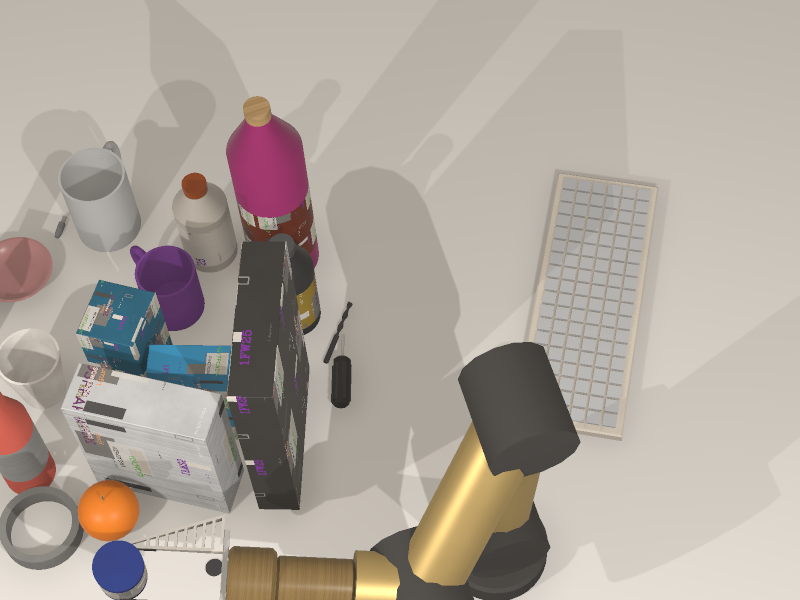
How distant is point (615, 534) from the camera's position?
1.819m

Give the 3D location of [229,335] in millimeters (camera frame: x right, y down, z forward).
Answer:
(-210, 44, 1968)

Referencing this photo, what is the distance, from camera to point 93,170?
6.604 ft

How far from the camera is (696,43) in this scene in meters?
2.169

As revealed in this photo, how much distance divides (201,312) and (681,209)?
2.043 feet

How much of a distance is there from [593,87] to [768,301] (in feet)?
1.272

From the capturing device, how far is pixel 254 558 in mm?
1552

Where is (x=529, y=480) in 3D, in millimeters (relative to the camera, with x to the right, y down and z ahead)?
(128, 178, 1571)

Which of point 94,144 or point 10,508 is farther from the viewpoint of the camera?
point 94,144

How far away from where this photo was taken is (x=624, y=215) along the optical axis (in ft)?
6.608

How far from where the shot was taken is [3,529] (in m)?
1.824

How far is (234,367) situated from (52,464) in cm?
37.1

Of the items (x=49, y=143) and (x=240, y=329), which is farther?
(x=49, y=143)

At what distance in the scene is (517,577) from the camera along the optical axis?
176.1 cm

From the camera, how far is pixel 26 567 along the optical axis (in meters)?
1.823

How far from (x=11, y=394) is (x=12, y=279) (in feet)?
0.530

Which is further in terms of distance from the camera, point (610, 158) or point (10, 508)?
point (610, 158)
